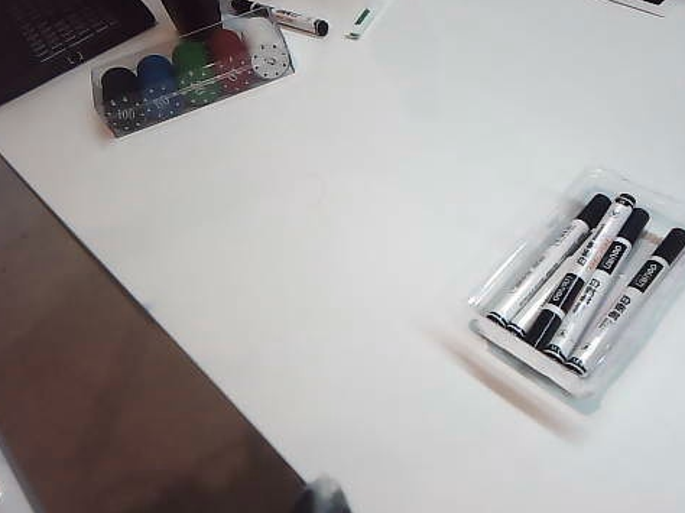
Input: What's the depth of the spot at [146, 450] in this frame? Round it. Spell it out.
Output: one hundred thirty-seven centimetres
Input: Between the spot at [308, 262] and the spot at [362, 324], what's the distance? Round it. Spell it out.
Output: eight centimetres
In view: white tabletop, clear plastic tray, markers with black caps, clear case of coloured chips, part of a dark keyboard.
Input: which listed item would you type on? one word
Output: Keyboard
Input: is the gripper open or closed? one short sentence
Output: Can't tell, not enough of the gripper is visible in this shot.
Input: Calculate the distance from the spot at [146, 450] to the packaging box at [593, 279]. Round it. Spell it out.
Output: one hundred fourteen centimetres
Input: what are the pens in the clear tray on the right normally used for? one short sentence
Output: They're used for writing or drawing.
